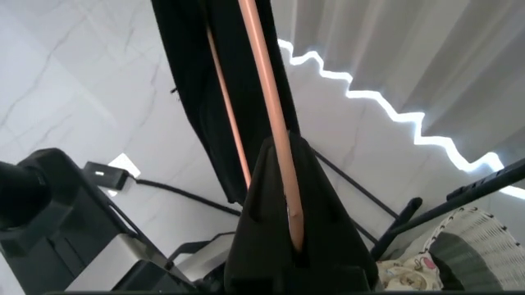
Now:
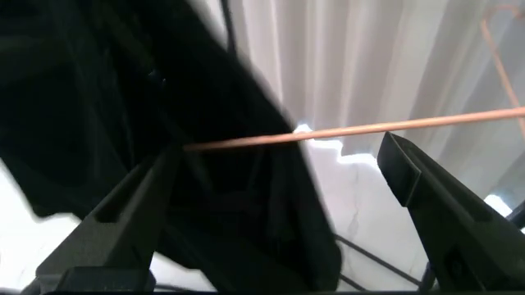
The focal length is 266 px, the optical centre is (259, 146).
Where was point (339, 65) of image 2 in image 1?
out of view
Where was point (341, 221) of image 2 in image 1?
[337, 151]
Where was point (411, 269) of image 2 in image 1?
[392, 203]
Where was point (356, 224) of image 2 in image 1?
[352, 155]
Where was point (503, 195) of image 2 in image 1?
[504, 151]
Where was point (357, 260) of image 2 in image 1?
[344, 189]
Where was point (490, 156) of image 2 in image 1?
[507, 110]
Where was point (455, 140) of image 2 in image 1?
[477, 88]
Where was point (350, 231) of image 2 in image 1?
[345, 161]
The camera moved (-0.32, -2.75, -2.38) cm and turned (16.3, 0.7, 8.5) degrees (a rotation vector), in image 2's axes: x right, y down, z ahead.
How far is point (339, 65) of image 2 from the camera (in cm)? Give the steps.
Same point in image 1: out of view, so can't triangulate
Estimated depth ≈ 113.4 cm
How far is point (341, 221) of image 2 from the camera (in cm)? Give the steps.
Same point in image 1: (337, 151)
Lens distortion: small
Without the rotation = (337, 151) rotated by (-16.3, -0.7, -8.5) degrees = (342, 217)
Shift in y = 217 − 221 = -4 px, too small to triangulate
Estimated depth ≈ 121.7 cm
